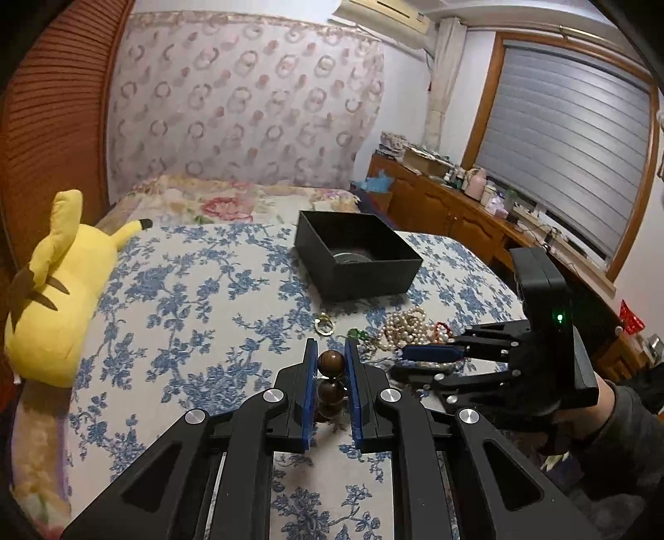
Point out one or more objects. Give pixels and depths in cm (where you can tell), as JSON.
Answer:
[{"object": "brown wooden bead bracelet", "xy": [331, 364]}, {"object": "wooden sideboard", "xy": [457, 208], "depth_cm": 147.1}, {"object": "yellow plush toy", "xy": [58, 287]}, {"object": "black open box", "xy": [357, 260]}]

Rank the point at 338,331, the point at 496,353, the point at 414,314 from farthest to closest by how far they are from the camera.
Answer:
1. the point at 414,314
2. the point at 338,331
3. the point at 496,353

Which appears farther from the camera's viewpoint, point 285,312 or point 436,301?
point 436,301

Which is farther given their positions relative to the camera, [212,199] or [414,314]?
[212,199]

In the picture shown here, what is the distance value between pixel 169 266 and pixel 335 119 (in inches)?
83.49

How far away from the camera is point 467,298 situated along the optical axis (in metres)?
0.376

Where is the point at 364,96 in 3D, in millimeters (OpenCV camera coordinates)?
(291, -1642, 1796)

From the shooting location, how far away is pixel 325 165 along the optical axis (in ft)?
6.955

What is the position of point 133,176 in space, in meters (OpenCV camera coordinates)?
(-1.616, -0.869, 1.475)

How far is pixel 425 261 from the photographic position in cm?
43.8

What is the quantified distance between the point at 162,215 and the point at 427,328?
3.404 ft

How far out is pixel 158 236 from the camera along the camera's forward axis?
313 millimetres

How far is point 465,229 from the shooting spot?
142.6 cm

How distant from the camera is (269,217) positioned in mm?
1083

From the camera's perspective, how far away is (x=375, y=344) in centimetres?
25.7

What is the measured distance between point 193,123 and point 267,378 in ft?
6.831

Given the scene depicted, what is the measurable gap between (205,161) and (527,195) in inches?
97.58

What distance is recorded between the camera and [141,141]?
4.416ft
